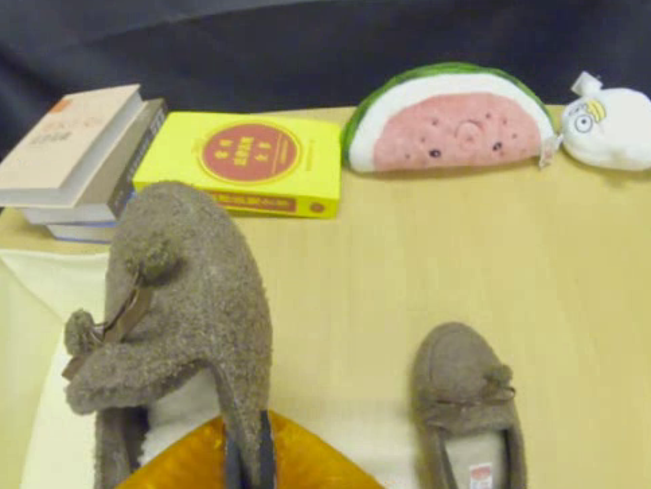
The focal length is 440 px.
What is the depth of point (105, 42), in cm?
77.1
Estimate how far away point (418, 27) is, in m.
0.70
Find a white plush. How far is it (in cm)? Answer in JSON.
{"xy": [623, 138], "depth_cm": 43.9}
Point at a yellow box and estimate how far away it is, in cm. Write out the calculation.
Position in the image: (252, 158)
Edge pixels: (146, 155), (339, 171)
Size in pixels = √((339 − 146)² + (171 − 155)²) = 194 px
Real size ≈ 25.8 cm
Distance from the camera = focal length × real size ÷ size in pixels = 440 × 25.8 ÷ 194 = 58.5 cm
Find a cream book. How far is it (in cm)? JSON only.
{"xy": [43, 175], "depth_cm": 51.4}
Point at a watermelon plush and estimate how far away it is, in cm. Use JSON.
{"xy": [455, 115], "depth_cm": 50.0}
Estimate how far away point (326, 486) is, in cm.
8.8
